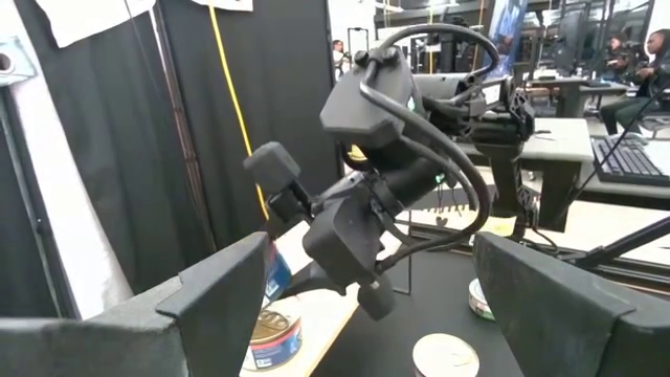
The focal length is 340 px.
Looking at the wrist camera feed, what's the up/down separation between the tin located at 445,357 and the gripper's pointing line?
Options: up 0.32 m | down 0.32 m
down 0.32 m

sideways move needed to align with the tin located at 445,357?
Options: left 0.14 m | right 0.14 m
right 0.14 m

Given the gripper's current pointing direction, how far ahead of the fingertips is the tin located at 445,357?
Options: 0.47 m | 0.27 m
0.27 m

